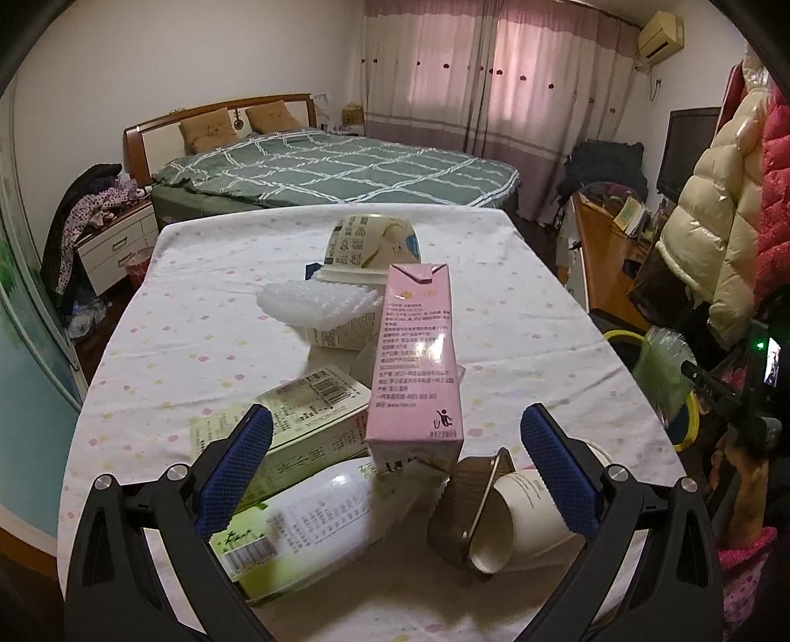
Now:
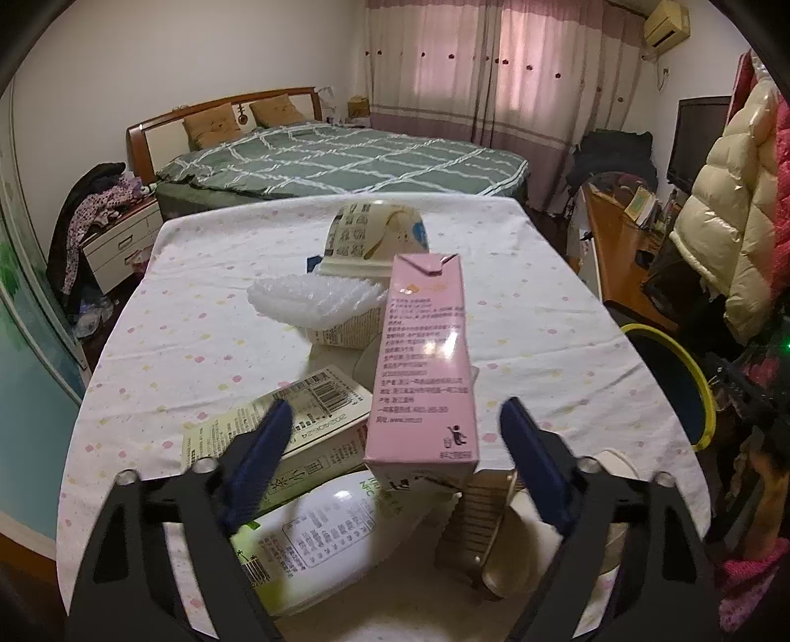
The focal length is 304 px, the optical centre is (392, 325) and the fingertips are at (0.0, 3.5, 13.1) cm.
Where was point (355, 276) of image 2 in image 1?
[353, 282]
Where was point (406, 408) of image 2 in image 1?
[401, 395]
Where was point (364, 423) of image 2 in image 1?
[363, 413]
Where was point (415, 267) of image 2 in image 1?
[408, 275]
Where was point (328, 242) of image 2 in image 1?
[328, 251]
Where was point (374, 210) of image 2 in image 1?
[371, 222]
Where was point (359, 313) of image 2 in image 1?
[357, 316]
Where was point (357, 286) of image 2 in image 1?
[356, 292]
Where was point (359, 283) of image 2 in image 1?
[357, 289]
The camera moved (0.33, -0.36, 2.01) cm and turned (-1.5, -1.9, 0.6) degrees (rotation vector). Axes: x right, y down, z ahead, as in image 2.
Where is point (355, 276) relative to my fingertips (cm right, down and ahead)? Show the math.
Match in image 1: (353, 282)
Lens distortion: small
Without the rotation = (353, 282) rotated by (1.5, 1.9, -0.6) degrees = (363, 274)
Shift in x = 363 − 355 = 8 px, too small to triangulate
Estimated depth ≈ 18.9 cm
Right of the camera = (x − centre x) × depth ÷ focal length = (355 − 392) × 18.9 ÷ 304 = -2.3 cm
Down from the camera = (y − centre y) × depth ÷ focal length = (276 − 325) × 18.9 ÷ 304 = -3.0 cm
Offset = (right, down, depth) − fingertips = (-2.3, -3.0, 18.9) − (0.0, 3.5, 13.1) = (-2.3, -6.5, 5.8) cm
Between the fingers? no
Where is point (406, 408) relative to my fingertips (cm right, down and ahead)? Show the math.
Match in image 1: (401, 395)
Lens distortion: small
Without the rotation = (401, 395) rotated by (1.5, 1.9, -0.6) degrees = (412, 387)
Shift in y = 387 − 408 = -21 px
Pixels from centre = 387 − 325 = 62 px
Depth = (focal length × move down − pixels from centre × move ahead) ÷ shift = (304 × (-0.36) − 62 × 2.01) ÷ (-21) = (-109.44 − 124.62) ÷ (-21) = -234.06 ÷ (-21) = 11.1 cm
Right of the camera = (x − centre x) × depth ÷ focal length = (406 − 392) × 11.1 ÷ 304 = 0.5 cm
Down from the camera = (y − centre y) × depth ÷ focal length = (408 − 325) × 11.1 ÷ 304 = 3.0 cm
Offset = (right, down, depth) − fingertips = (0.5, 3.0, 11.1) − (0.0, 3.5, 13.1) = (0.5, -0.5, -2.0) cm
Between the fingers? yes
